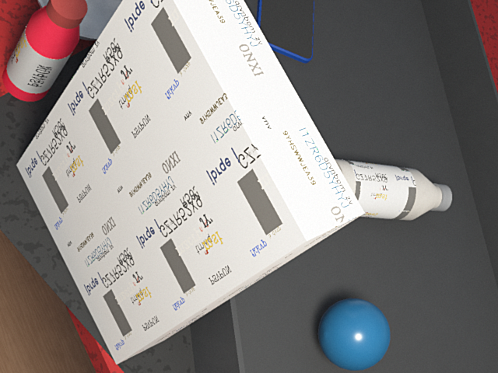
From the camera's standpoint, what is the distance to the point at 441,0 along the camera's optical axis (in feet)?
3.493

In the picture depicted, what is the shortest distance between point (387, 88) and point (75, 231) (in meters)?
0.473

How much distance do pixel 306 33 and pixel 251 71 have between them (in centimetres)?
47.4

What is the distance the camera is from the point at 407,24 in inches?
41.86

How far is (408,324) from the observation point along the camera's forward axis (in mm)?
855

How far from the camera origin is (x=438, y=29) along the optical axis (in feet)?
3.494

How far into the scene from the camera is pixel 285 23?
0.937m

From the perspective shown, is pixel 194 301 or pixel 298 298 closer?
pixel 194 301

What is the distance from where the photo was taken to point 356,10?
102.4cm

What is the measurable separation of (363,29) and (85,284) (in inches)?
20.16

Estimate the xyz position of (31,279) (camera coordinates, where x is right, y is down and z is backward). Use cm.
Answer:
(-39.1, 16.7, -149.0)

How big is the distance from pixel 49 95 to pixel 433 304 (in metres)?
0.451

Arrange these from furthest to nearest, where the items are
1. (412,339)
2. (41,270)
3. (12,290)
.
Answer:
1. (12,290)
2. (412,339)
3. (41,270)

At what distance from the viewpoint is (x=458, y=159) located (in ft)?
3.291

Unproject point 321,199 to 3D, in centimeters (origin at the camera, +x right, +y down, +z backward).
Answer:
(4.2, 0.7, -47.6)

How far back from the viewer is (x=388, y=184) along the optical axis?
844mm

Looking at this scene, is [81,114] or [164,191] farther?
[81,114]
